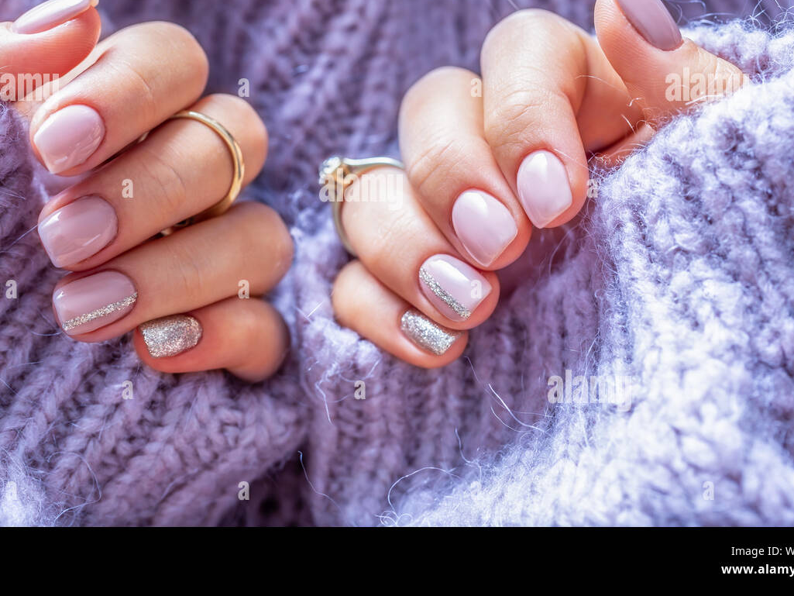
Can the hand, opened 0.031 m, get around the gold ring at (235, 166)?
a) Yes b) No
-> a
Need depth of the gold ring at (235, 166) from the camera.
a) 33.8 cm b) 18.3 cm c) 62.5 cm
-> b
